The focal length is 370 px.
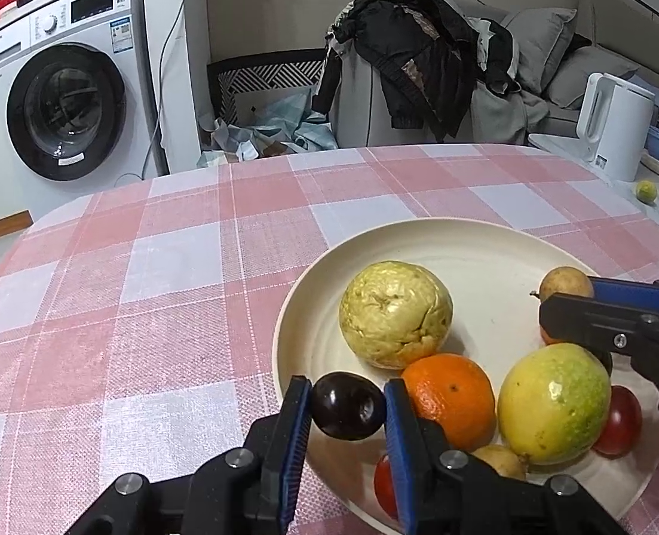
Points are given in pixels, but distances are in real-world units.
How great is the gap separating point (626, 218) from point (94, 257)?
0.618m

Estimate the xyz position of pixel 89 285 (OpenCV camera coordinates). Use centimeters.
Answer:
(-20.8, 1.2, 26.9)

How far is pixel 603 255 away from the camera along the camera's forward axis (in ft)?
0.978

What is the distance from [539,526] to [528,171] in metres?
0.491

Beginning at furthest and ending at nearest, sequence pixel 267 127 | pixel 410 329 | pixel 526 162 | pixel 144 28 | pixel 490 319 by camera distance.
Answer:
pixel 267 127
pixel 144 28
pixel 526 162
pixel 490 319
pixel 410 329

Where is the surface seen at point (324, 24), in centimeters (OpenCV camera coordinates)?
(-4.5, -128.5, 162.9)

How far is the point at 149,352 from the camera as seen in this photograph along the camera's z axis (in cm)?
21.6

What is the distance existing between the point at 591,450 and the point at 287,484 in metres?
0.177

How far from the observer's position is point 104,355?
0.697 feet

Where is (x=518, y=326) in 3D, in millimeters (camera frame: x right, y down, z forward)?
(130, 39, 227)

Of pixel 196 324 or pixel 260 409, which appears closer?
pixel 260 409

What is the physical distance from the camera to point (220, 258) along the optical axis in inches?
11.48

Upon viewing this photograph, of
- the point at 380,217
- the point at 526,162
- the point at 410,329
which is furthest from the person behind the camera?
the point at 526,162

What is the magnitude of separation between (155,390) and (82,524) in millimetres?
158

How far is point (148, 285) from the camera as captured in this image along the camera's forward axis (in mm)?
267

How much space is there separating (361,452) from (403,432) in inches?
3.22

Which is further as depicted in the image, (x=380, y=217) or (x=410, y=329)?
(x=380, y=217)

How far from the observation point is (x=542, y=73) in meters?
1.271

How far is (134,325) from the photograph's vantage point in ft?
0.768

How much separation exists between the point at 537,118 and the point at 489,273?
1.297 m

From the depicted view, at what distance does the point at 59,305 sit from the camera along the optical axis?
9.86 inches

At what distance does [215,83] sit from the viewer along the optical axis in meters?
1.703

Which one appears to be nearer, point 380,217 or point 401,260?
point 401,260
